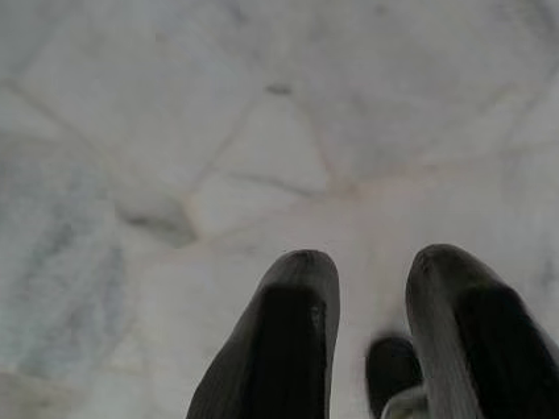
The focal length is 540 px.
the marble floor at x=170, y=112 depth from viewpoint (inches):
31.9
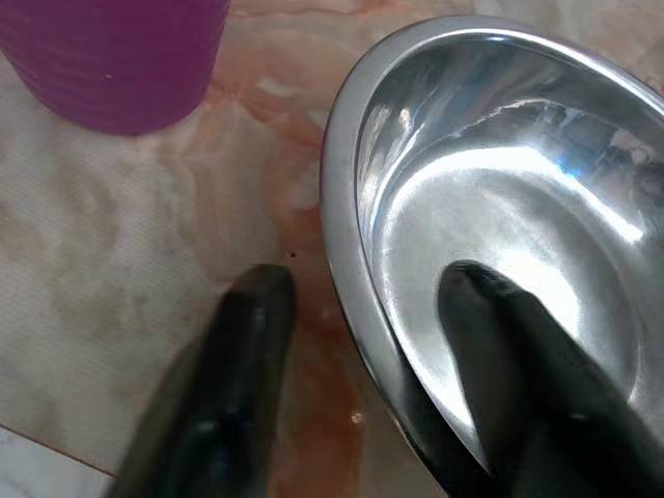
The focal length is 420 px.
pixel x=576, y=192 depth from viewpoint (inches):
6.9
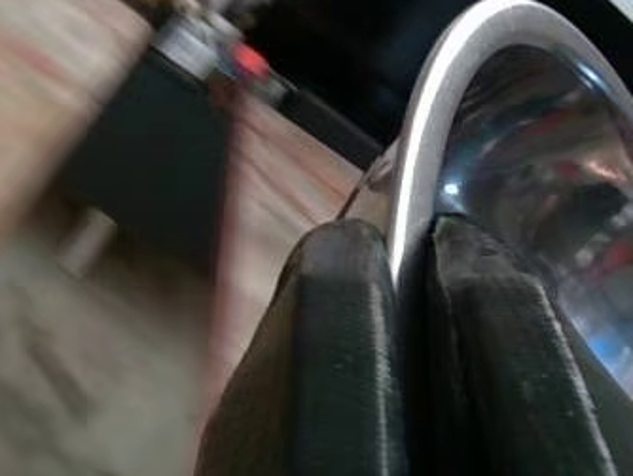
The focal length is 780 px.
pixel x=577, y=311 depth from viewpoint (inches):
7.9
